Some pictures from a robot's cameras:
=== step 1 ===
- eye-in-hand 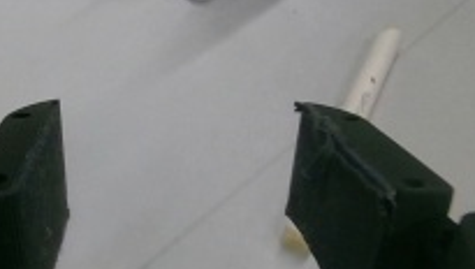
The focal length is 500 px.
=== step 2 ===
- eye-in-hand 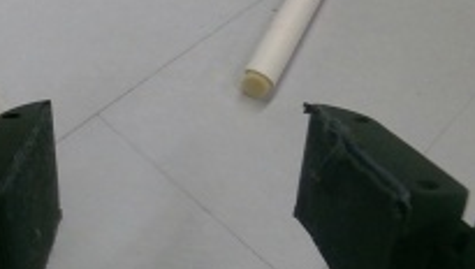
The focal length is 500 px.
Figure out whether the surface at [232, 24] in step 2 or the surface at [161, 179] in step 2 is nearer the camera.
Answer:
Depth-wise, of the surface at [161, 179] in step 2 and the surface at [232, 24] in step 2, the nearer is the surface at [161, 179] in step 2.
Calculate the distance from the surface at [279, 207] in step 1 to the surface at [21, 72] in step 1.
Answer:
Going straight from the surface at [279, 207] in step 1 to the surface at [21, 72] in step 1 covers 13.7 cm.
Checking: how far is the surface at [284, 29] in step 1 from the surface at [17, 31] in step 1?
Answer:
The straight-line distance between the surface at [284, 29] in step 1 and the surface at [17, 31] in step 1 is 14.2 cm.
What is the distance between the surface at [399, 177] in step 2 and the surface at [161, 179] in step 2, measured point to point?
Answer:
As the crow flies, the surface at [399, 177] in step 2 to the surface at [161, 179] in step 2 is 9.4 cm.
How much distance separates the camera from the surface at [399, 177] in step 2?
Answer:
The z-distance from the camera to the surface at [399, 177] in step 2 is 8.7 cm.
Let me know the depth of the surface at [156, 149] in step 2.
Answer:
The camera's distance to the surface at [156, 149] in step 2 comes out to 17.3 cm.
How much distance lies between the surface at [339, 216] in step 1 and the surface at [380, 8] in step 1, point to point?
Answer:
The straight-line distance between the surface at [339, 216] in step 1 and the surface at [380, 8] in step 1 is 24.4 cm.
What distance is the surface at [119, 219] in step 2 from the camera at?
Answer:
The surface at [119, 219] in step 2 sits 15.3 cm from the camera.
